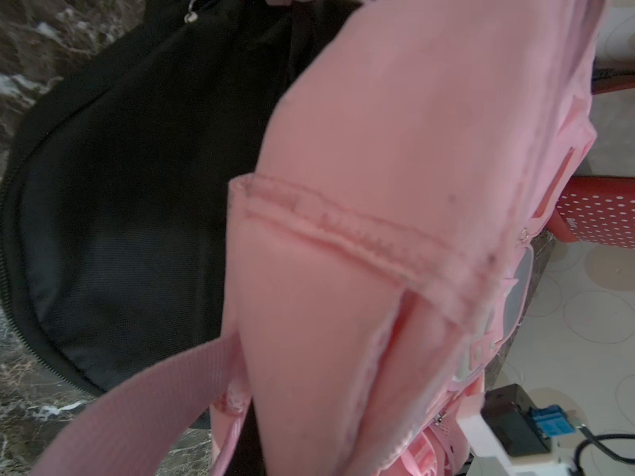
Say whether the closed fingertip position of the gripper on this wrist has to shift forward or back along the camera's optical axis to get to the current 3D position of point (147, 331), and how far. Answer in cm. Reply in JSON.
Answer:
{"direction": "forward", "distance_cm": 5.1}

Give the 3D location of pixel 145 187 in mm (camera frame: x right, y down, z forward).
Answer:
(-94, -26, 135)

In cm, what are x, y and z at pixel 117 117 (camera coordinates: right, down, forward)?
(-9.7, -5.5, 11.9)

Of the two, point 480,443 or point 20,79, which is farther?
point 480,443

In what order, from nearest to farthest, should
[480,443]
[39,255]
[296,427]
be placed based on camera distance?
[296,427] < [39,255] < [480,443]

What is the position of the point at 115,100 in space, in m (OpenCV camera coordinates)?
(-0.096, -0.061, 0.117)

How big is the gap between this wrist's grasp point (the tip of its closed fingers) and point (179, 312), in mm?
100

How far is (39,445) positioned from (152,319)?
170 millimetres

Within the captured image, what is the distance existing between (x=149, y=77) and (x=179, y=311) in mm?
124

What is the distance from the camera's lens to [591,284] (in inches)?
26.48

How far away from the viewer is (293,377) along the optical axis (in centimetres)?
6.9

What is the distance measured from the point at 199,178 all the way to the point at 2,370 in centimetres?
19.6

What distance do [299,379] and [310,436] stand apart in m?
0.012

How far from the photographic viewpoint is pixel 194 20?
143mm

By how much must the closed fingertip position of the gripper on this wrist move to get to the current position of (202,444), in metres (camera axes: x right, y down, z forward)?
(-0.113, 0.155, 0.176)

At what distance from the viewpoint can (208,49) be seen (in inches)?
5.89

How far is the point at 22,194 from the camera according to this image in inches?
3.70

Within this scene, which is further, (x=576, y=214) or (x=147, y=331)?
(x=576, y=214)

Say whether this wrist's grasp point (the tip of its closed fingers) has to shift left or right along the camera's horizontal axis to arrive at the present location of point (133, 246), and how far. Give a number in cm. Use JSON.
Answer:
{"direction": "left", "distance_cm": 9.0}

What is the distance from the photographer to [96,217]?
119mm

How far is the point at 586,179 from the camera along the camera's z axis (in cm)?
45.2

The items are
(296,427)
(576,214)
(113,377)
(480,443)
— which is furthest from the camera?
(576,214)

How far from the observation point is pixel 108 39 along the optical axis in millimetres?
164

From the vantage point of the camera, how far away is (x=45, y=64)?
149 millimetres

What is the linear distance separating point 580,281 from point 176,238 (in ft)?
2.884

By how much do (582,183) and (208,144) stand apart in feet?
1.838

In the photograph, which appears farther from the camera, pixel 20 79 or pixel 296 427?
pixel 20 79
